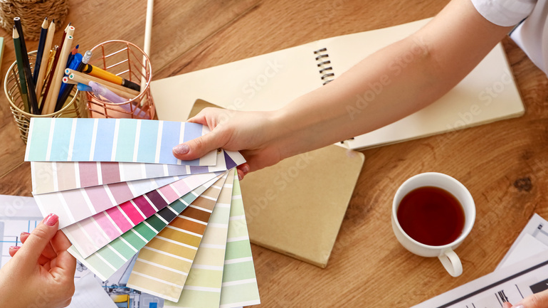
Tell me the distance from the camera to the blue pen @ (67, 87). ~32.1 inches
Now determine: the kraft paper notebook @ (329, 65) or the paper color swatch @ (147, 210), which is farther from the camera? The kraft paper notebook
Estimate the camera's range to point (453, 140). ~34.5 inches
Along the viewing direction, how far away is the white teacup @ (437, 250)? ~31.8 inches
